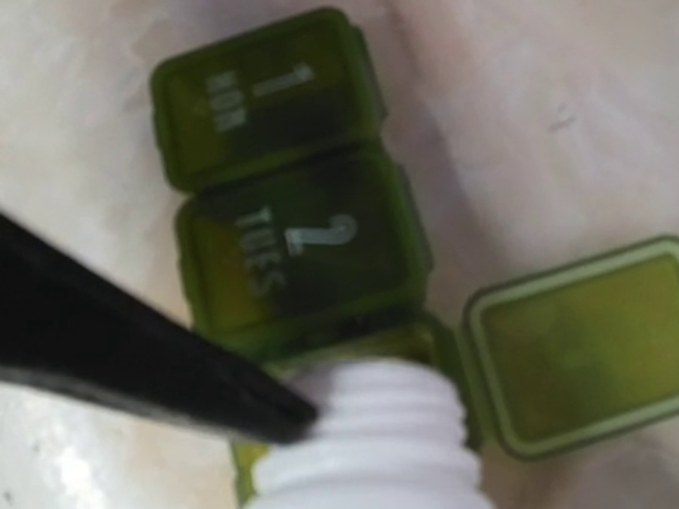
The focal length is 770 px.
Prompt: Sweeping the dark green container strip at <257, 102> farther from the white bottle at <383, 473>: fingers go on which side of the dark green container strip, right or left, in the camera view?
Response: right

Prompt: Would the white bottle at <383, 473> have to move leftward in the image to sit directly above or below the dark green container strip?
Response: yes

